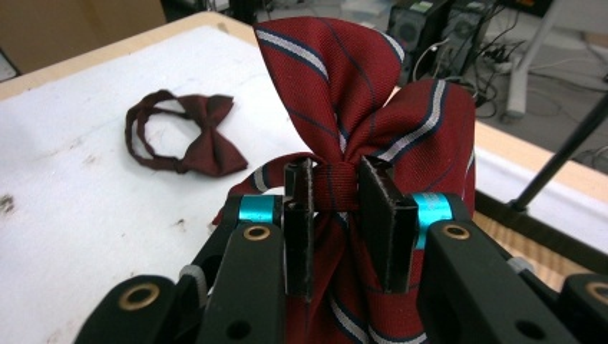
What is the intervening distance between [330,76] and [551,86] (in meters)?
1.915

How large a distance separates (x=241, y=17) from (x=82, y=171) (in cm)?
113.4

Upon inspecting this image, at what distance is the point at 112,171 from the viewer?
288mm

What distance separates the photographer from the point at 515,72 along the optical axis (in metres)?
1.489

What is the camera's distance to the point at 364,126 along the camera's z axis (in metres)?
0.094

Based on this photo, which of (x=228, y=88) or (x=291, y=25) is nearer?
(x=291, y=25)

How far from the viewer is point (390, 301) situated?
0.281ft

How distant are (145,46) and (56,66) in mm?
123

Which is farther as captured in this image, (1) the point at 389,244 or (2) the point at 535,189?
(2) the point at 535,189

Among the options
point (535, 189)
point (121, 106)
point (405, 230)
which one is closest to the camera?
point (405, 230)

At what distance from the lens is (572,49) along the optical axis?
1.783 metres

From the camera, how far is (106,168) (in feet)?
0.953

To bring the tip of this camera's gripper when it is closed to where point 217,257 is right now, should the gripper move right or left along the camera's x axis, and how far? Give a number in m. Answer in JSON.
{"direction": "left", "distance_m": 0.029}

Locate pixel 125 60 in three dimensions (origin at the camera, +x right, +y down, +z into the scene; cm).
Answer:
(-24.7, -15.3, 42.8)

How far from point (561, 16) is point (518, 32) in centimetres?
67.2

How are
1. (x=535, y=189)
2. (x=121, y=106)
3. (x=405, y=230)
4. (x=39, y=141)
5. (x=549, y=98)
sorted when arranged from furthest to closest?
(x=549, y=98) > (x=121, y=106) > (x=39, y=141) > (x=535, y=189) > (x=405, y=230)

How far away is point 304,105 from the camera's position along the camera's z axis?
90 millimetres

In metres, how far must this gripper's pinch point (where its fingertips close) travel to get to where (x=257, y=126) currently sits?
0.233

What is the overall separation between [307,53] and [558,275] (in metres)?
0.233

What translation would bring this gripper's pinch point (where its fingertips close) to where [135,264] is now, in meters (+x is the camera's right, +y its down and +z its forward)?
(-0.132, 0.061, 0.113)

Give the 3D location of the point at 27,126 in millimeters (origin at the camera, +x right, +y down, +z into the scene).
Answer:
(-297, -48, 333)

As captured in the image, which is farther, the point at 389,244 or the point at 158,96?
the point at 158,96

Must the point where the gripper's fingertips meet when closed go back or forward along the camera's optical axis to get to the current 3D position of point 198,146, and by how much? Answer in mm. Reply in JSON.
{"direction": "forward", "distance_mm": 168}

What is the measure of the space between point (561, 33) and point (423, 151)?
255.7 cm

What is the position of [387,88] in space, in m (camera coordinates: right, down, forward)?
(0.026, -0.026, 0.097)

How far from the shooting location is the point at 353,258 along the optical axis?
94 millimetres

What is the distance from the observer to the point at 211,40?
1.548 feet
